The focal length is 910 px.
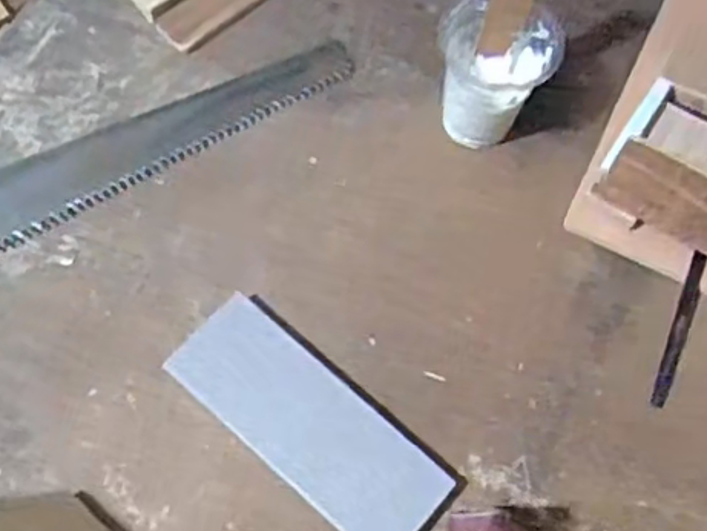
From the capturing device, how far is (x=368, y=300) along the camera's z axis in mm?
557

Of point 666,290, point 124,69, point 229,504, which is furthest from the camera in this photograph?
point 124,69

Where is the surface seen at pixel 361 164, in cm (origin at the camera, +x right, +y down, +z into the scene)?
(0.5, -6.5, 58.8)

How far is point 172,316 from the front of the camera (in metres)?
0.549

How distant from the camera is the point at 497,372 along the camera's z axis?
547 millimetres

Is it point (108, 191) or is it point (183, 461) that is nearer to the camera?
point (183, 461)

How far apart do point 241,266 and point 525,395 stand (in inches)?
7.46

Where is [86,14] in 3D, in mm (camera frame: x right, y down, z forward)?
(-182, -171, 626)

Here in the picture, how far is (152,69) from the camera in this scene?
2.018 ft

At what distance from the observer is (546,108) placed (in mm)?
604

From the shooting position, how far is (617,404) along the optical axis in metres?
0.544

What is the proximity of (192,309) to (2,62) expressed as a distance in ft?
0.732

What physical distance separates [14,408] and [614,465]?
0.350 meters

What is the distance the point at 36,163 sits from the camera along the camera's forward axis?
58.3 cm

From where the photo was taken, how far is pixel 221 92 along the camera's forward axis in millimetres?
610

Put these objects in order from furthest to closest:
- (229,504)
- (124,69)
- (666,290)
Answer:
(124,69) > (666,290) > (229,504)

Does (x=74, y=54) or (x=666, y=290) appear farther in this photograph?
(x=74, y=54)

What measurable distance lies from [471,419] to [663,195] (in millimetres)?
171

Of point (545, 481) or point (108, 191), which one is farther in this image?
point (108, 191)

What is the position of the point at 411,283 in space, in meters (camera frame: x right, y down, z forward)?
(0.036, 0.011, 0.562)

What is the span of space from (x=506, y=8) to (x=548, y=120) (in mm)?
99

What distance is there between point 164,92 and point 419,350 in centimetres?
24.3

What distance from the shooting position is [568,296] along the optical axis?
0.564 meters
